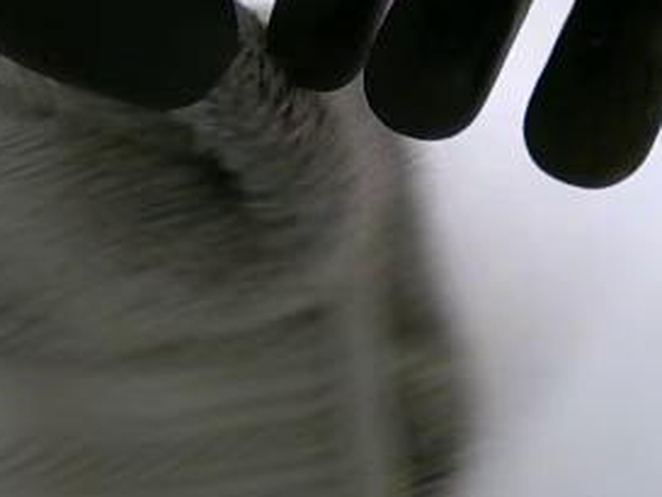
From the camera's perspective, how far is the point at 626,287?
0.944 feet

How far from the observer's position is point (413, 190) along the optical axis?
28.1 centimetres

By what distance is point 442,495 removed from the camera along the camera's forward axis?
0.725 ft

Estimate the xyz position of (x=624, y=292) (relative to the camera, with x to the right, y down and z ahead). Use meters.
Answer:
(0.086, 0.012, 0.287)

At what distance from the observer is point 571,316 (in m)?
0.27

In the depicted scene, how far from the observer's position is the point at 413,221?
0.27 m

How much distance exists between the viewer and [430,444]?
0.750 feet

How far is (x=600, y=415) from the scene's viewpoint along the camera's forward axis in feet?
0.83

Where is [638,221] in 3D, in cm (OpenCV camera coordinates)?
(9.9, -0.9, 31.2)

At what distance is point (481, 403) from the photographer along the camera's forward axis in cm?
24.1

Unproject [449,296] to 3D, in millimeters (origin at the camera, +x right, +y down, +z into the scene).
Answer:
(32, 12, 260)

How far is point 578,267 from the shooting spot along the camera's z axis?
28.6 centimetres
